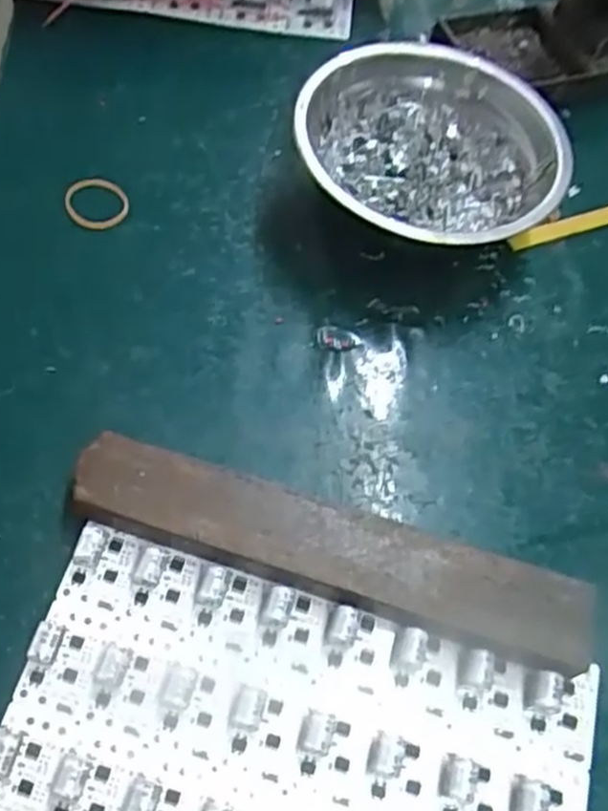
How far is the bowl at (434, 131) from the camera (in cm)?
34.9
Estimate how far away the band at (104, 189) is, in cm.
35.7
